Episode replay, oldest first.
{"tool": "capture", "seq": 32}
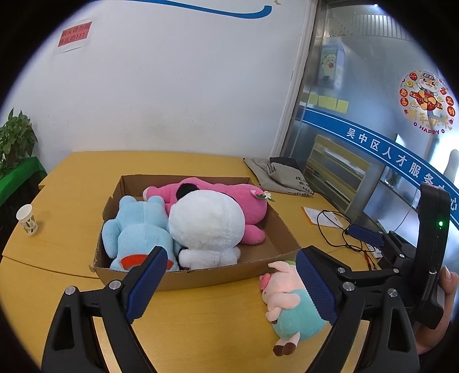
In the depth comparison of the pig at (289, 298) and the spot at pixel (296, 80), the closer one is the pig at (289, 298).
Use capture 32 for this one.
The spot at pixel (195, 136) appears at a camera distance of 93.9 centimeters.
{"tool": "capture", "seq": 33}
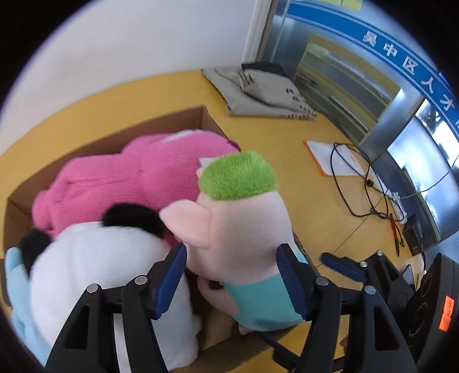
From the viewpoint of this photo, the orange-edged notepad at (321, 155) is 39.6 centimeters away.
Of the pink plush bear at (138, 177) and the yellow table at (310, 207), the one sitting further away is the yellow table.
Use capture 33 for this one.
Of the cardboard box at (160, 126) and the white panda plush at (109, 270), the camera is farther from the cardboard box.
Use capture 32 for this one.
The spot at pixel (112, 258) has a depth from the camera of 26.7 centimeters.
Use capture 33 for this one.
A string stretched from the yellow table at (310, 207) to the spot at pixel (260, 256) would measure 23.6 centimeters.
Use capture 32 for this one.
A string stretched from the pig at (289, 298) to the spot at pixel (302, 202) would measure 58.2 centimeters.
